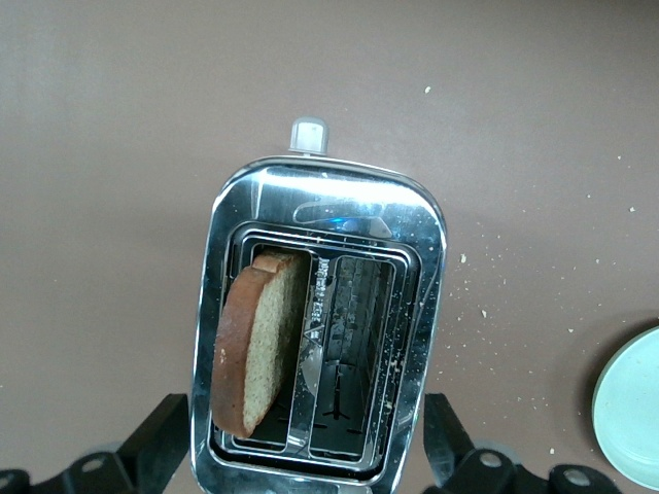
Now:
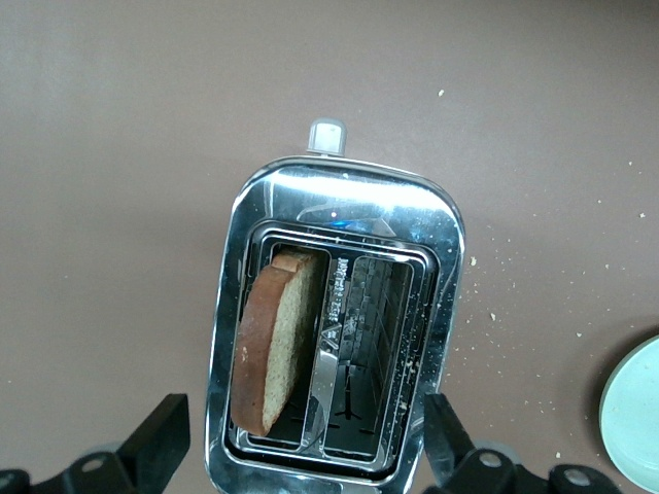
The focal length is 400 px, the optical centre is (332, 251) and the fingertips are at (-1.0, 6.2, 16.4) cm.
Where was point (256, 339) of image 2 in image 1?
[234, 340]
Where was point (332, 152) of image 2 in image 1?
[314, 152]
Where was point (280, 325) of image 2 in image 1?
[260, 326]
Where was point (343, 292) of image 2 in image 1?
[326, 292]
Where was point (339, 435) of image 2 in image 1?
[326, 436]
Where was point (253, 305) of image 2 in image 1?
[231, 306]
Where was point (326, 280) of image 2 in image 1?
[308, 280]
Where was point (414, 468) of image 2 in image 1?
[401, 467]
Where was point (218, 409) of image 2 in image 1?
[203, 411]
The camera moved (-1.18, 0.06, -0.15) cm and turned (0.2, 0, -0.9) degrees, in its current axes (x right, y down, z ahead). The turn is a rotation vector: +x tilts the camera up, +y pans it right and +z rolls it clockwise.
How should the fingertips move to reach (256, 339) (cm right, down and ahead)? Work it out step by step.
In image 1: (234, 340)
Lens distortion: small
With the camera's turn undone = (234, 340) rotated by (-0.2, 0, 0.9) degrees = (233, 340)
Shift in x = 233 - 256 = -23 px
Pixels from centre = 233 - 332 = -99 px
Depth = (focal length * move right - pixels from centre * move ahead) / shift = (400 * (-1.18) - (-99) * (-0.15)) / (-23) = (-472 - 14.85) / (-23) = -486.85 / (-23) = 21.2 cm
Right of the camera = (x - centre x) * depth / focal length = (256 - 332) * 21.2 / 400 = -4.0 cm
Down from the camera = (y - centre y) * depth / focal length = (339 - 251) * 21.2 / 400 = 4.7 cm
From the fingertips = (right, down, depth) - fingertips = (-4.0, 4.7, 21.2) - (-1.0, 6.2, 16.4) = (-3.0, -1.5, 4.8) cm
If I closed now, would that point be between the fingertips? no
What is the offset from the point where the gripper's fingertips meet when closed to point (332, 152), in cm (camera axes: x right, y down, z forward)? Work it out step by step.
In image 1: (314, 152)
Lens distortion: small
With the camera's turn undone = (314, 152) rotated by (-0.2, 0, 0.9) degrees = (316, 153)
Shift in x = 316 - 332 = -16 px
Pixels from centre = 316 - 332 = -16 px
Depth = (focal length * move right - pixels from centre * move ahead) / shift = (400 * (-1.18) - (-16) * (-0.15)) / (-16) = (-472 - 2.4) / (-16) = -474.4 / (-16) = 29.6 cm
Right of the camera = (x - centre x) * depth / focal length = (332 - 332) * 29.6 / 400 = 0.0 cm
Down from the camera = (y - centre y) * depth / focal length = (152 - 251) * 29.6 / 400 = -7.3 cm
From the fingertips = (right, down, depth) - fingertips = (0.0, -7.3, 29.6) - (-1.0, 6.2, 16.4) = (1.0, -13.5, 13.2) cm
If I closed now, would that point be between the fingertips? no
